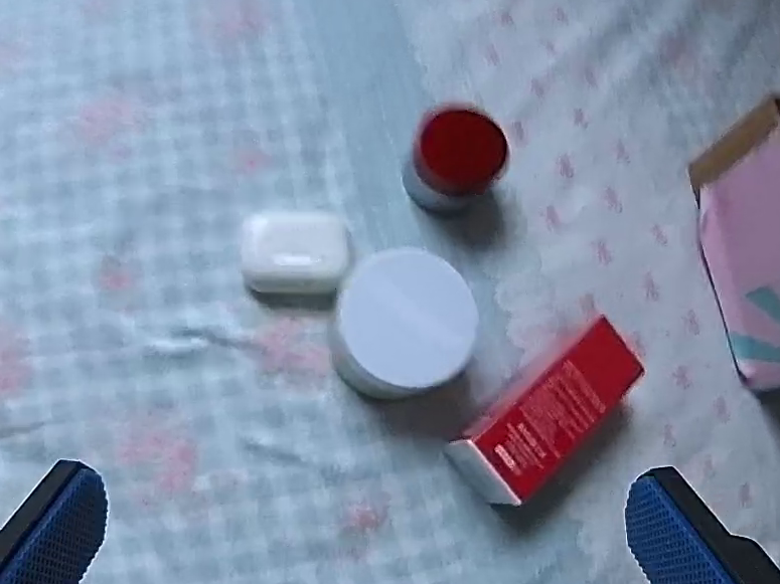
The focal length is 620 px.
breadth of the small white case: 5.8 centimetres
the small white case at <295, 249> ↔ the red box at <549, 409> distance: 15.2 centimetres
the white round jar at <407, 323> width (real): 7.3 centimetres
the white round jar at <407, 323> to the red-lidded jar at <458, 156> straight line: 10.0 centimetres
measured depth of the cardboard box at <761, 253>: 33.2 centimetres
